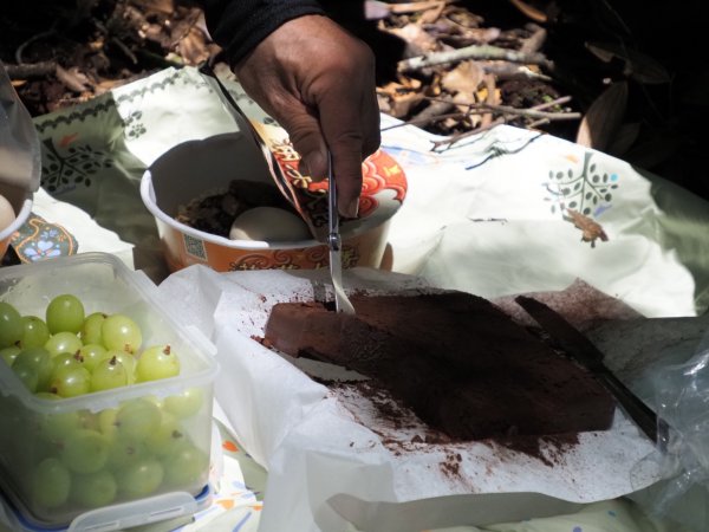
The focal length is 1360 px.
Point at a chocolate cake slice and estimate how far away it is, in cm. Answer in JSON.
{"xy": [449, 362], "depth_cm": 69.9}
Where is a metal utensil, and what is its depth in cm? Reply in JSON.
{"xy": [336, 245], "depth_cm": 76.2}
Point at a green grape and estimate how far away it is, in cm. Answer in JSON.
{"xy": [50, 484], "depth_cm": 62.3}
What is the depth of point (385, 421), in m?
0.674
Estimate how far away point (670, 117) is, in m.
1.058
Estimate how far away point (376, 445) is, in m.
0.648
